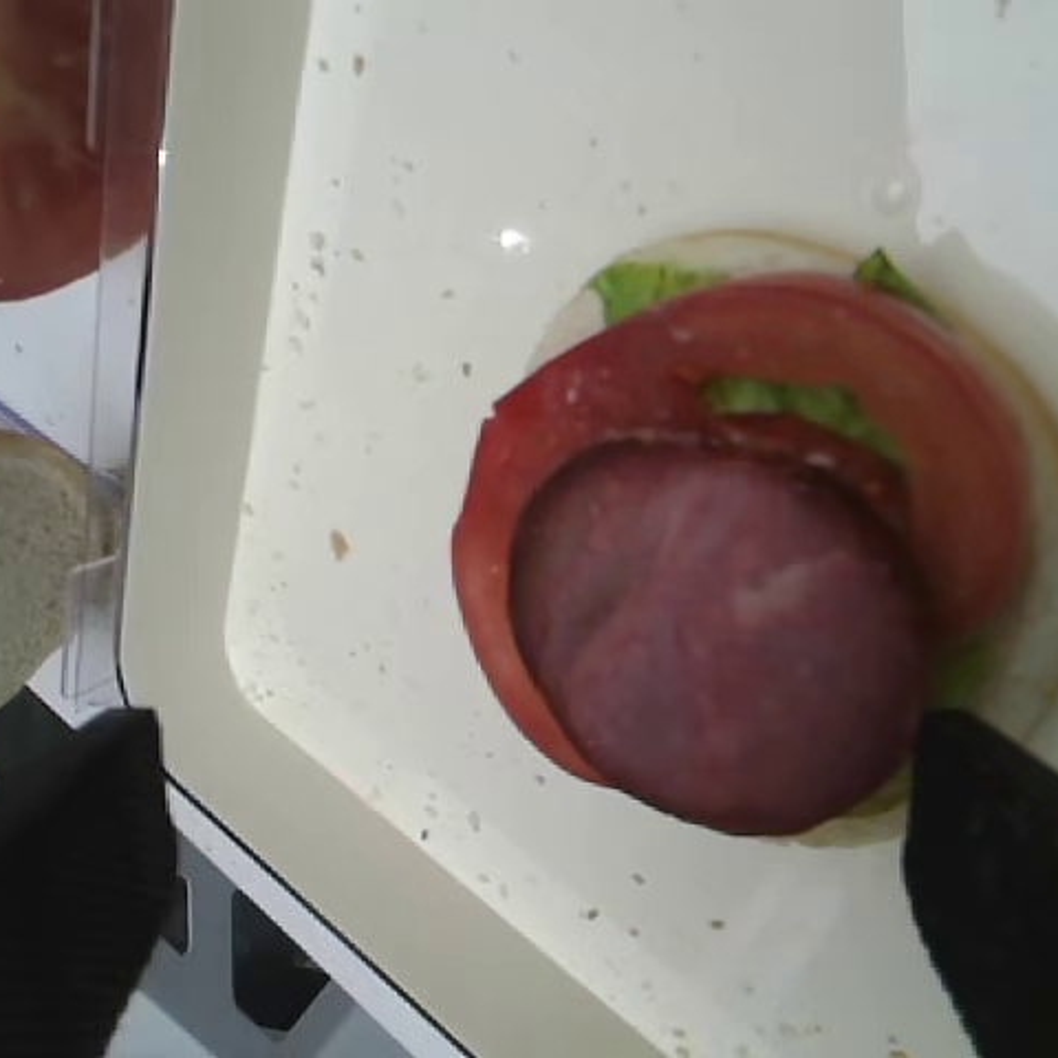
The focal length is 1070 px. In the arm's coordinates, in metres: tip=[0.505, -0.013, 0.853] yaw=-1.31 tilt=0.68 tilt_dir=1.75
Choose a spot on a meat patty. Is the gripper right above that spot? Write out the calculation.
Meat patty: at (713, 629)
Spot straight below the gripper: (693, 682)
Offset right in the image ~ 0.002 m
Offset up in the image ~ 0.008 m
Image right, in the arm's axes = (cos(yaw), sin(yaw)) = (cos(-1.31), sin(-1.31)) = (0.258, -0.966)
Image up, in the arm's axes = (-sin(yaw), cos(yaw)) = (0.966, 0.258)
Move = offset right * image right + offset up * image up = 0.002 * (0.258, -0.966) + 0.008 * (0.966, 0.258) = (0.008, 0.000) m
Target = tip + move = (0.505, -0.013) + (0.008, 0.000) = (0.513, -0.013) m
Distance to move = sqrt(0.008**2 + 0.000**2) = 0.008 m
Lined up (within 0.02 m)? 0.008 < 0.02, so yes
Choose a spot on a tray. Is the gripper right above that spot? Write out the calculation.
Tray: at (358, 333)
Spot straight below the gripper: (693, 682)
Offset right in the image ~ -0.099 m
Offset up in the image ~ 0.031 m
Image right, in the arm's axes = (cos(yaw), sin(yaw)) = (cos(-1.31), sin(-1.31)) = (0.258, -0.966)
Image up, in the arm's axes = (-sin(yaw), cos(yaw)) = (0.966, 0.258)
Move = offset right * image right + offset up * image up = -0.099 * (0.258, -0.966) + 0.031 * (0.966, 0.258) = (0.004, 0.104) m
Target = tip + move = (0.505, -0.013) + (0.004, 0.104) = (0.509, 0.091) m
Distance to move = sqrt(0.004**2 + 0.104**2) = 0.104 m
Lined up (within 0.02 m)? 0.104 >= 0.02, so no
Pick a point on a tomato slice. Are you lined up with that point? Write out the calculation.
Tomato slice: at (889, 411)
Spot straight below the gripper: (693, 682)
Offset right in the image ~ 0.017 m
Offset up in the image ~ 0.038 m
Image right, in the arm's axes = (cos(yaw), sin(yaw)) = (cos(-1.31), sin(-1.31)) = (0.258, -0.966)
Image up, in the arm's axes = (-sin(yaw), cos(yaw)) = (0.966, 0.258)
Move = offset right * image right + offset up * image up = 0.017 * (0.258, -0.966) + 0.038 * (0.966, 0.258) = (0.041, -0.007) m
Target = tip + move = (0.505, -0.013) + (0.041, -0.007) = (0.546, -0.020) m
Distance to move = sqrt(0.041**2 + (-0.007)**2) = 0.042 m
Lined up (within 0.02 m)? 0.042 >= 0.02, so no
